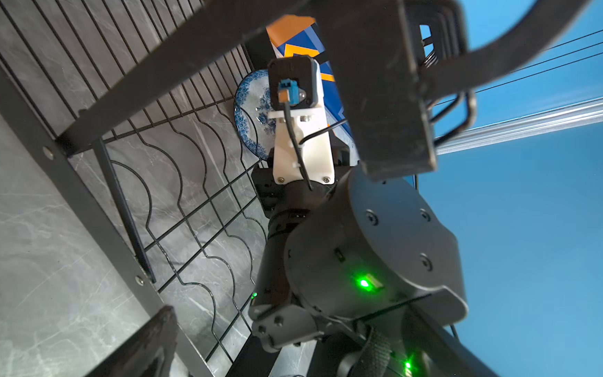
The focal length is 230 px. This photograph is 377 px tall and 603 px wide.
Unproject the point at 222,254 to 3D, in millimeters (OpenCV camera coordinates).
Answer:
(-102, 79, 294)

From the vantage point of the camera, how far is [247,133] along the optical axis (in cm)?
33.6

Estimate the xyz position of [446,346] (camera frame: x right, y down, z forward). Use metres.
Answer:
(0.044, 0.045, 0.074)

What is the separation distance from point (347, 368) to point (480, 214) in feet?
2.60

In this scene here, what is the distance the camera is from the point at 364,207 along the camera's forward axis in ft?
0.33

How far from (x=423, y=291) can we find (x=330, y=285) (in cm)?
3.8

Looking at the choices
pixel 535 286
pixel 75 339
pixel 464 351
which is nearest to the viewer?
pixel 464 351

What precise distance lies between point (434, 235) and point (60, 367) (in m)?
0.27

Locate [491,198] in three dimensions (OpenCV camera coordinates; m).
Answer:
(0.574, 0.028, 0.732)

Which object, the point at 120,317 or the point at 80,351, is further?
the point at 120,317

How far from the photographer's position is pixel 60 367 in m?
0.17

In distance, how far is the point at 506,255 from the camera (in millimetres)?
679

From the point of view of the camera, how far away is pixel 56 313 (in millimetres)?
166

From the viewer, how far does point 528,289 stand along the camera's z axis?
2.100 ft

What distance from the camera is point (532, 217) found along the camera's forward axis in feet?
2.20

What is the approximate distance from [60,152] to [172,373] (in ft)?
0.72

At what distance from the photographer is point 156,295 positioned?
162 millimetres

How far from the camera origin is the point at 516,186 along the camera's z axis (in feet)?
2.32

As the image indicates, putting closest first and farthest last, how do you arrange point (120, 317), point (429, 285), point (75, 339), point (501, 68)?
point (501, 68) < point (429, 285) < point (75, 339) < point (120, 317)

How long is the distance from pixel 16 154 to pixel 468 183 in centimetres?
96.4

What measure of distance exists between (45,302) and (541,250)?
956mm

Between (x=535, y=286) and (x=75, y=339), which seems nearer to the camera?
(x=75, y=339)
